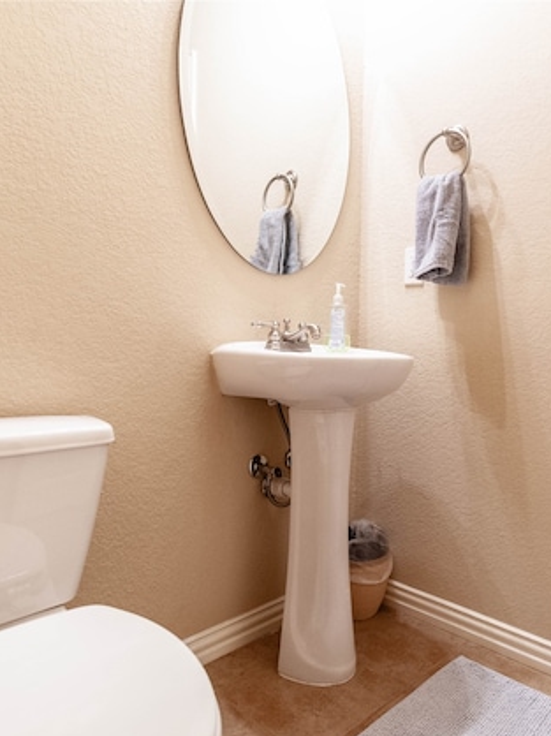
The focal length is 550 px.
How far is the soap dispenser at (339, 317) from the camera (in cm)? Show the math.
Edges: (338, 282), (337, 352)
True size ≈ 18.0 cm
Apparent size = √((338 - 337)² + (352 - 282)²) = 70 px
Distance = focal length × true size / apparent size = 550 × 18.0 / 70 = 141.4 cm
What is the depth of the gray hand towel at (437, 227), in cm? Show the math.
Edges: (445, 173), (441, 284)
True size ≈ 28.5 cm
Apparent size = √((445 - 441)² + (284 - 173)²) = 111 px
Distance = focal length × true size / apparent size = 550 × 28.5 / 111 = 141.2 cm
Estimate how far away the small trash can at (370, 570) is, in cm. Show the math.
Edges: (363, 519), (368, 619)
True size ≈ 29.3 cm
Apparent size = √((368 - 363)² + (619 - 519)²) = 100 px
Distance = focal length × true size / apparent size = 550 × 29.3 / 100 = 161.2 cm
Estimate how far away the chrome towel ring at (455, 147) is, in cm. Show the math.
Edges: (419, 154), (472, 154)
True size ≈ 13.8 cm
Apparent size = 472 - 419 = 53 px
Distance = focal length × true size / apparent size = 550 × 13.8 / 53 = 143.2 cm
